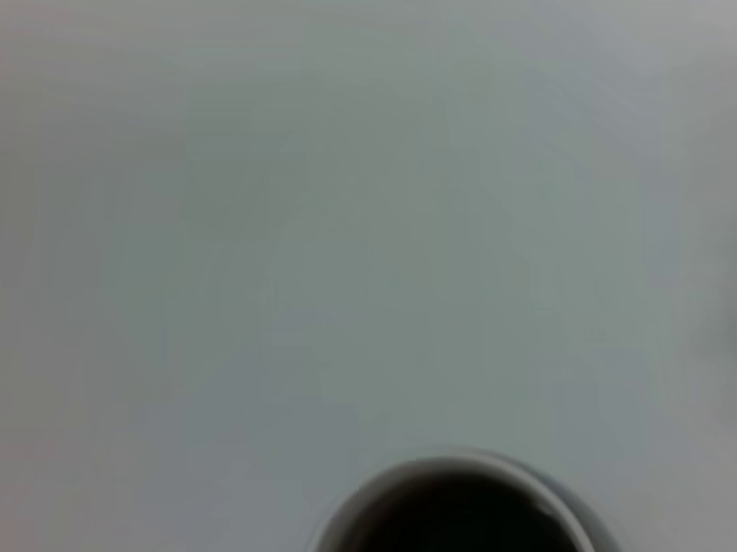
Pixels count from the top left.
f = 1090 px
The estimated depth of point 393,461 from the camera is 37.7 cm.
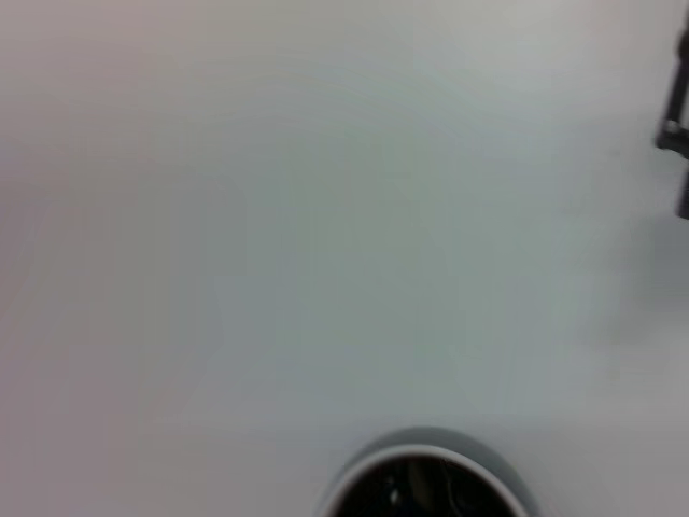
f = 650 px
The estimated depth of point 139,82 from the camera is 40.1 cm.
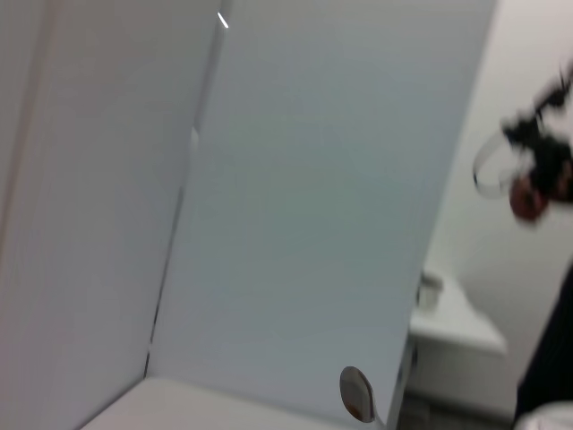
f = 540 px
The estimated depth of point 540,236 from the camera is 229.2 cm.
